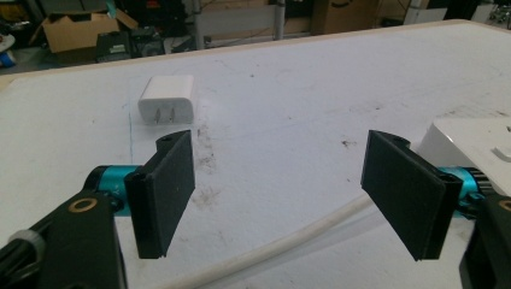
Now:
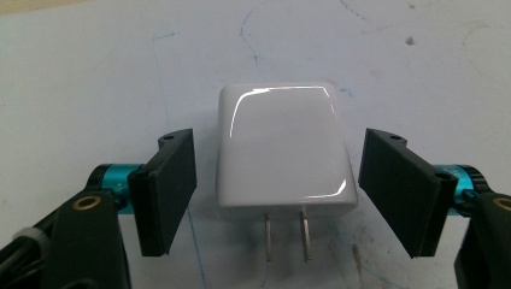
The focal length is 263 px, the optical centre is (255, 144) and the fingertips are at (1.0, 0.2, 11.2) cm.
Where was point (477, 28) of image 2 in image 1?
[285, 71]
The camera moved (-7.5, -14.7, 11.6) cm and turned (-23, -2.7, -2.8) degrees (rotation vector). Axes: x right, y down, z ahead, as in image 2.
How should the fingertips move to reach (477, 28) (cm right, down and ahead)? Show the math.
Same point in image 1: (285, 71)
Lens distortion: small
With the camera's turn undone = (285, 71) rotated by (23, 2.7, 2.8) degrees = (314, -64)
Parallax in x = 314 - 477 = -163 px
Pixels from centre = 314 - 255 = 59 px
Depth = (focal length * move right - pixels from centre * move ahead) / parallax = (263 * (-7.5) - 59 * 11.6) / (-163) = (-1972.5 - 684.4) / (-163) = -2656.9 / (-163) = 16.3 cm
Right of the camera ~ 13.9 cm
Down from the camera ~ -7.3 cm
Offset = (right, down, depth) - fingertips = (13.9, -7.3, 16.3) - (1.0, 0.2, 11.2) = (12.9, -7.5, 5.1) cm
Between the fingers? no
